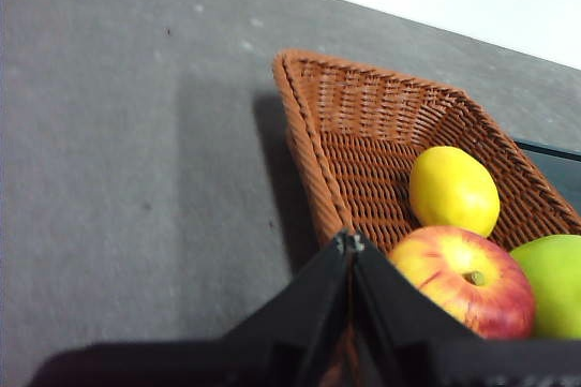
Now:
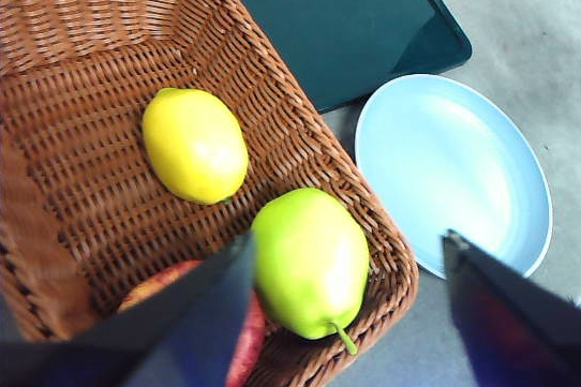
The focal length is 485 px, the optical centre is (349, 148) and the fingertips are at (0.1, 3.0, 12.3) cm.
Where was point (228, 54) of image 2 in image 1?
[477, 156]
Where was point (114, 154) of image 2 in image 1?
[378, 195]
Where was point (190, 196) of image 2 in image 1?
[446, 221]
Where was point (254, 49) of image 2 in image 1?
[505, 149]
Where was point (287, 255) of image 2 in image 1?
[559, 262]
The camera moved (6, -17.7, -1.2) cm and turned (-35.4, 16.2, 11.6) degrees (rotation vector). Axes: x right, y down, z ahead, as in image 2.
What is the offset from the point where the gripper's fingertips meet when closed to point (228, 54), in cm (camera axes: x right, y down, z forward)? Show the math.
In image 1: (477, 156)
Lens distortion: small
With the camera's turn undone = (477, 156) rotated by (35.4, -16.2, -11.6) degrees = (309, -197)
Disparity in y = -197 - 54 = -251 px
Pixels from centre = -197 - 148 = -345 px
Depth = (focal length * move down - pixels from centre * move ahead) / disparity = (485 * (-17.7) - (-345) * (-1.2)) / (-251) = (-8584.5 - 414) / (-251) = -8998.5 / (-251) = 35.9 cm
Right of the camera = (x - centre x) * depth / focal length = (228 - 349) * 35.9 / 485 = -9.0 cm
Down from the camera = (y - centre y) * depth / focal length = (54 - 148) * 35.9 / 485 = -7.0 cm
From the fingertips = (right, down, depth) - fingertips = (-9.0, -7.0, 35.9) - (0.1, 3.0, 12.3) = (-9.1, -10.0, 23.6) cm
Would the fingertips close on that exact spot? no
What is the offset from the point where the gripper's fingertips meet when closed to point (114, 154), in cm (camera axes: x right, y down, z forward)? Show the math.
In image 1: (378, 195)
Lens distortion: small
With the camera's turn undone = (378, 195) rotated by (35.4, -16.2, -11.6) degrees = (204, -126)
Disparity in y = -126 - 154 = -280 px
Pixels from centre = -126 - 148 = -274 px
Depth = (focal length * move down - pixels from centre * move ahead) / disparity = (485 * (-17.7) - (-274) * (-1.2)) / (-280) = (-8584.5 - 328.8) / (-280) = -8913.3 / (-280) = 31.8 cm
Right of the camera = (x - centre x) * depth / focal length = (114 - 349) * 31.8 / 485 = -15.4 cm
Down from the camera = (y - centre y) * depth / focal length = (154 - 148) * 31.8 / 485 = 0.4 cm
From the fingertips = (right, down, depth) - fingertips = (-15.4, 0.4, 31.8) - (0.1, 3.0, 12.3) = (-15.5, -2.6, 19.5) cm
Would the fingertips close on that exact spot? no
